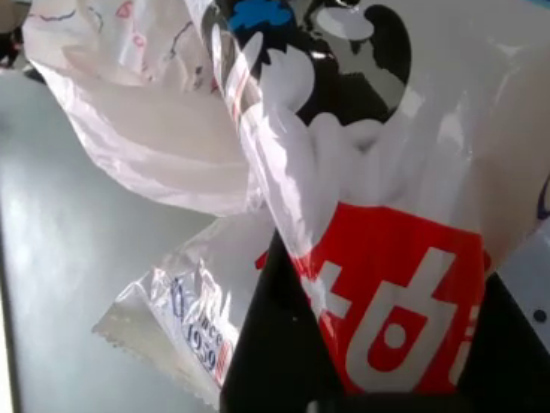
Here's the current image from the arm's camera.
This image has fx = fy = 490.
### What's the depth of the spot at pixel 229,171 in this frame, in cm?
23 cm

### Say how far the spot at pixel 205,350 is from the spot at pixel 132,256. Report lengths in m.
1.52 m

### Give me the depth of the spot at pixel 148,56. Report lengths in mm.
369 mm

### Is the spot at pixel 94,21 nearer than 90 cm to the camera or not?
yep

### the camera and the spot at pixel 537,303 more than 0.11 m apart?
yep

